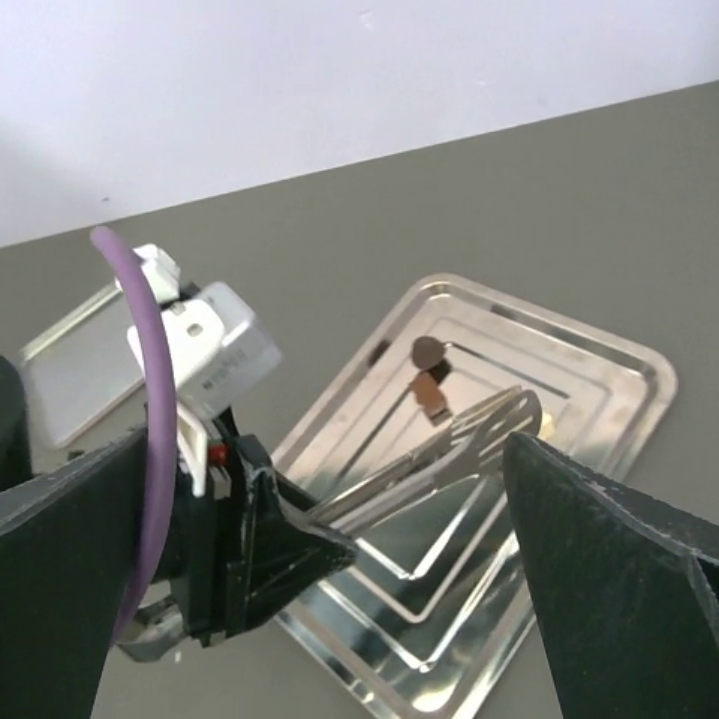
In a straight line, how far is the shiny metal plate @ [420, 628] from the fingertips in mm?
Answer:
Roughly 331 millimetres
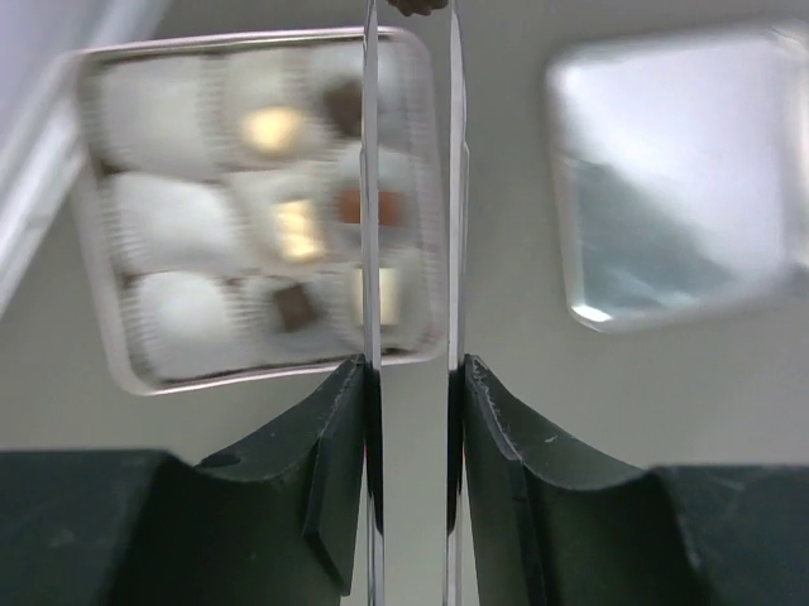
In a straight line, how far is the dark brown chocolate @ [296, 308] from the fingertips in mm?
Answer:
Roughly 179 millimetres
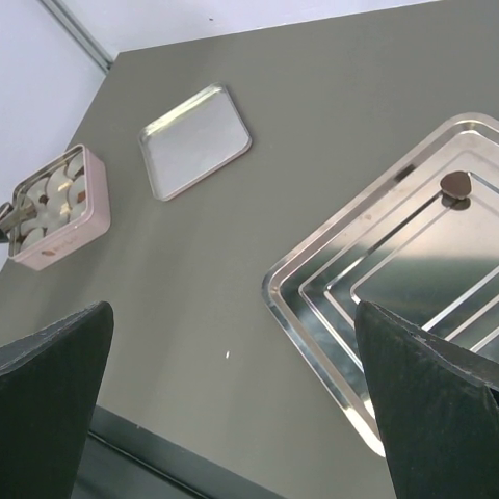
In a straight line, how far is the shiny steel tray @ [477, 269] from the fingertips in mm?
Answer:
Roughly 369 millimetres
